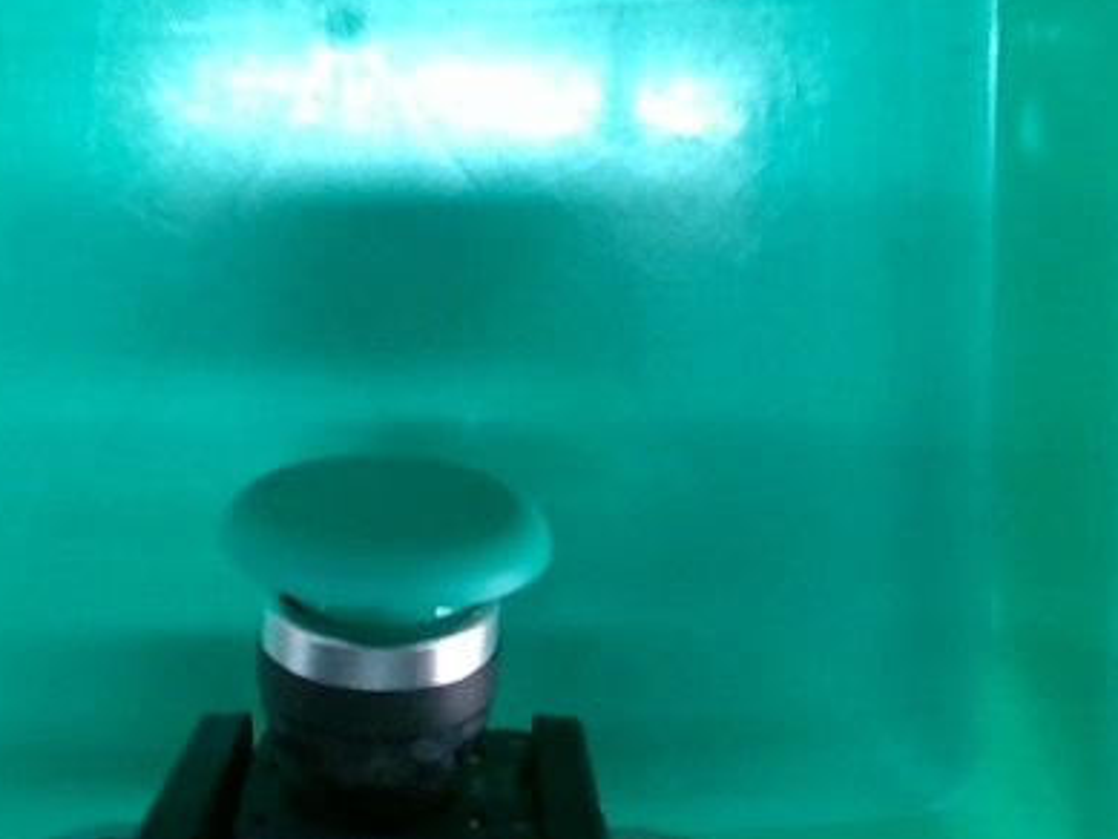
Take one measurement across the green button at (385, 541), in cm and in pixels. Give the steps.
Physical size: about 3.9 cm
Edges: (225, 541), (547, 541)
Size in pixels = 547 - 225 = 322 px
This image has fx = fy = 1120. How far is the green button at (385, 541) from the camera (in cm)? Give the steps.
Depth = focal length * physical size / size in pixels = 1120 * 3.9 / 322 = 13.6 cm
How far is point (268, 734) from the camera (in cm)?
14.3
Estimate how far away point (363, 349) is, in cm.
18.9
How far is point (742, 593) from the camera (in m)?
0.198
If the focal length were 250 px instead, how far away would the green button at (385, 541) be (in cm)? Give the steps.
Depth = focal length * physical size / size in pixels = 250 * 3.9 / 322 = 3.0 cm
